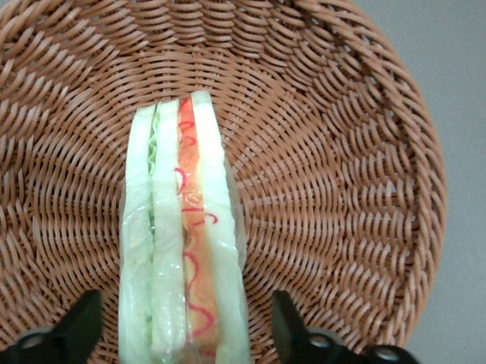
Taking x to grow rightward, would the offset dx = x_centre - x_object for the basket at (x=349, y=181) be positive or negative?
negative

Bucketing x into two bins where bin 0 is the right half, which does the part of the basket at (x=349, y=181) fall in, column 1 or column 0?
column 0

